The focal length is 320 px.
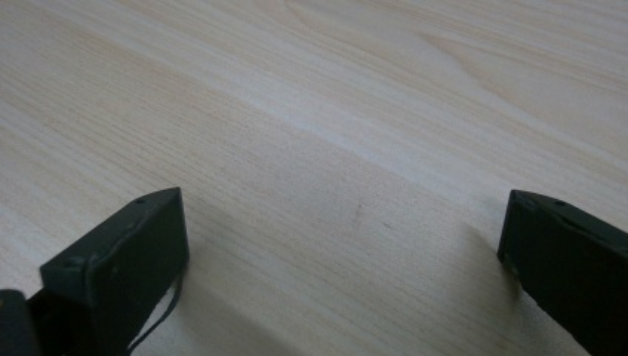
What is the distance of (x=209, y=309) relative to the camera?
9.4 cm

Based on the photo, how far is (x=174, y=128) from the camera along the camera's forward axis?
0.405 ft

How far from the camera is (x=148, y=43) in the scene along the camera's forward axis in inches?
5.71

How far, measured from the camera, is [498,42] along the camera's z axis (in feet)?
0.469

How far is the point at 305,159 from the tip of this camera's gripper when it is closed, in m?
0.018

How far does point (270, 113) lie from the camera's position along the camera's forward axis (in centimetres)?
12.7

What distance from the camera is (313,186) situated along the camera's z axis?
0.113m

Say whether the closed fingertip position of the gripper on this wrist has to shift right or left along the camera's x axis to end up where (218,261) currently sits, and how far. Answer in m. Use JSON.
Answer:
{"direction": "left", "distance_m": 0.039}

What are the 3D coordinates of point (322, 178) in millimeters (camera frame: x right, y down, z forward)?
(3, 0, 114)

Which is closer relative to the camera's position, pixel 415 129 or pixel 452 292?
pixel 452 292

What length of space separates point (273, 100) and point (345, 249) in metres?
0.066

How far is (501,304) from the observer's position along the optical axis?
9.5 centimetres

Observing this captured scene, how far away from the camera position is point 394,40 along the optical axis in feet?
0.474

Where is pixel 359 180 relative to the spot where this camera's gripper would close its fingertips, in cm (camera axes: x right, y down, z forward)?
(0.7, -0.6, 0.2)

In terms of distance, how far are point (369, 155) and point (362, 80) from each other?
0.035 meters

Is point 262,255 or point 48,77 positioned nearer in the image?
point 262,255

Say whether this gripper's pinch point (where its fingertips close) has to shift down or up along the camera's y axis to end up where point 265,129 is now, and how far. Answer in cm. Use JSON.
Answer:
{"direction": "up", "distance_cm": 2.5}

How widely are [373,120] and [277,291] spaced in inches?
2.83

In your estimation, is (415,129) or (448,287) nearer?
(448,287)

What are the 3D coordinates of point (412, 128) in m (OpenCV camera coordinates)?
(0.038, -0.019, 0.124)

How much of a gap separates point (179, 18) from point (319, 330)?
14.9cm

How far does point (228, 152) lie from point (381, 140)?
0.057m

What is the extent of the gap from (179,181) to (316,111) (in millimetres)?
57

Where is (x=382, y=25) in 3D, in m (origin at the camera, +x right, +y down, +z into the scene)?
(0.032, -0.070, 0.149)

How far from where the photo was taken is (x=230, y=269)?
10.0 cm
